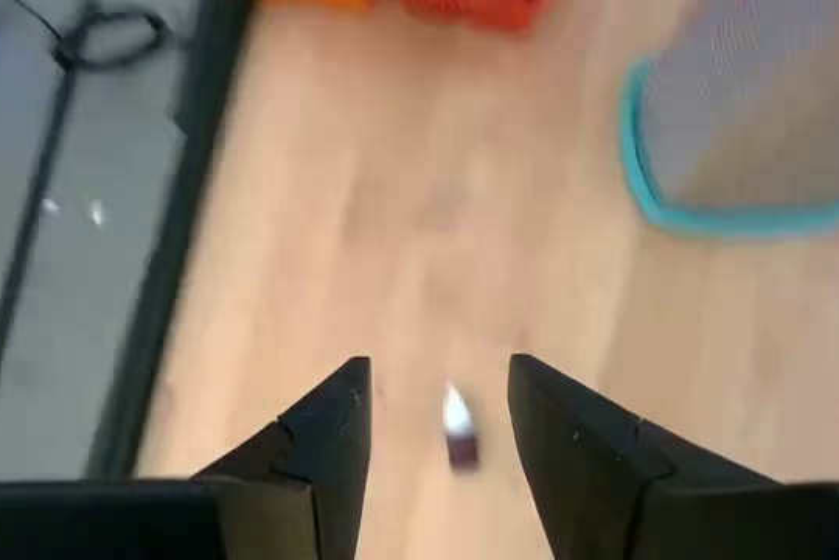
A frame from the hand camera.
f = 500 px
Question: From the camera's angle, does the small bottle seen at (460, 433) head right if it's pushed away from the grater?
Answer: no

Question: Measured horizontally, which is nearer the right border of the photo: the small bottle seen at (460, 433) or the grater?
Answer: the grater

